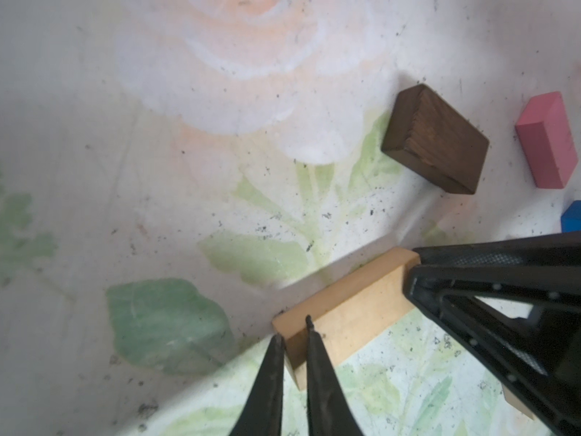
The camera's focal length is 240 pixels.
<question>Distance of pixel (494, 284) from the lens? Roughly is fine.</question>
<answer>4 in.</answer>
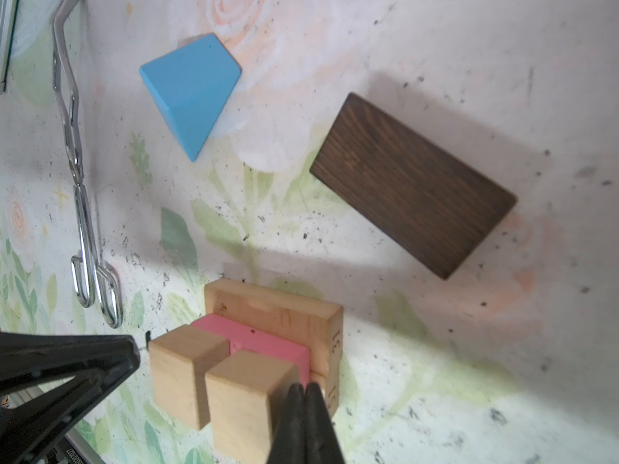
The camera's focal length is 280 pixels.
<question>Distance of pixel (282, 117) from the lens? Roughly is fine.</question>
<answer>5 in.</answer>
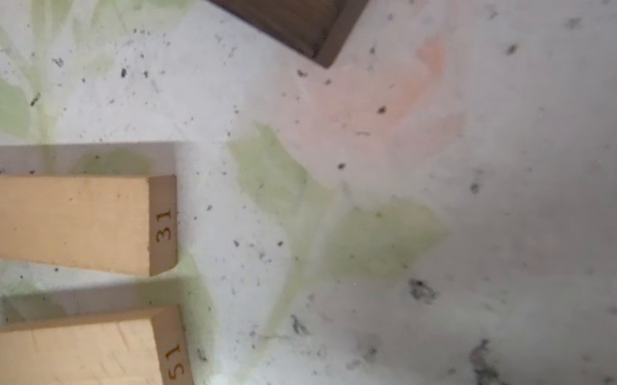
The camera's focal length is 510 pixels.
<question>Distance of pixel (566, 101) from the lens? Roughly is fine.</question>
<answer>4 in.</answer>
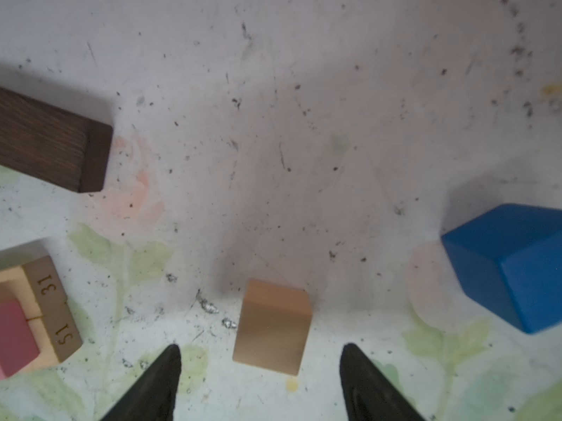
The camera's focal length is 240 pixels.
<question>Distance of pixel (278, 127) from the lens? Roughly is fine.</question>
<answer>4 in.</answer>
